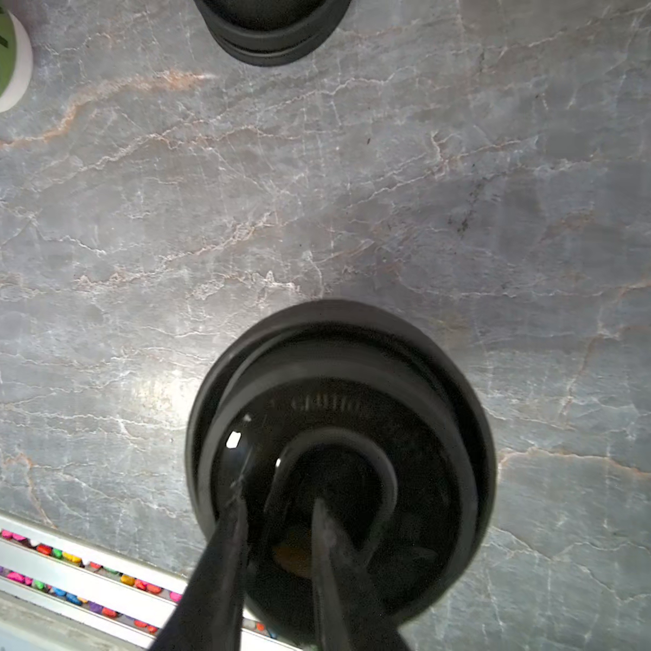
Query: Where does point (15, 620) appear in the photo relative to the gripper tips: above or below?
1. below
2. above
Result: 1.
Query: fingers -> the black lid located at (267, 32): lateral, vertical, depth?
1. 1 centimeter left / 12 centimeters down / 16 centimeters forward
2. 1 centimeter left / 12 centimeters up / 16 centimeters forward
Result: 2.
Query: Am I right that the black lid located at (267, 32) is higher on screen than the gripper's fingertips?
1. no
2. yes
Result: 2.
